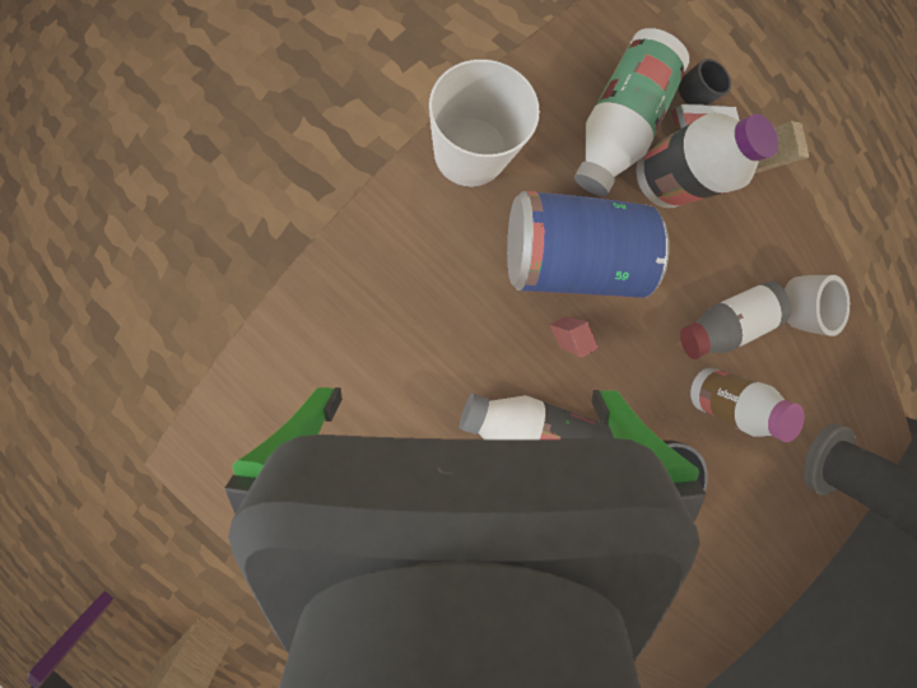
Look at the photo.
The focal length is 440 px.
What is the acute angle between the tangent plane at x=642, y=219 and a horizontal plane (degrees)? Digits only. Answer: 33
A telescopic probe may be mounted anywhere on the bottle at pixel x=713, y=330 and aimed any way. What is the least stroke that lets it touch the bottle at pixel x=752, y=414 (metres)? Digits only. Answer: 0.018
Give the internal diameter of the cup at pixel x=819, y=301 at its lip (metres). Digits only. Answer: 0.050
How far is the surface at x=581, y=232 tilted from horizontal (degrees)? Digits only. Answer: 7
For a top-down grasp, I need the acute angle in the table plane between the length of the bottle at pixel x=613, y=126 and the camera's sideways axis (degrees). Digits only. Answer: 61
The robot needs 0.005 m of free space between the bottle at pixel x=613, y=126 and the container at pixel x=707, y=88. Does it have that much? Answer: Yes
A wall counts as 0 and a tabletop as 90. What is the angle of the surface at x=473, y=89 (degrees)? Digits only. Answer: 2
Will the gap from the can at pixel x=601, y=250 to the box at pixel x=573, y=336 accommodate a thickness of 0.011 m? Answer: Yes
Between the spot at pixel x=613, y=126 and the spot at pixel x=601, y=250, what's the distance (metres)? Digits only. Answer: 0.105
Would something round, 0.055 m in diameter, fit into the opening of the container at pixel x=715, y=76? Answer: No
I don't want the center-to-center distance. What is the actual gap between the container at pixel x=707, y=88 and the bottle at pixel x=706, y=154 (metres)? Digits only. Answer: 0.055
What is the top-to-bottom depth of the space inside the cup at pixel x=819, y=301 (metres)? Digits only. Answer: 0.047
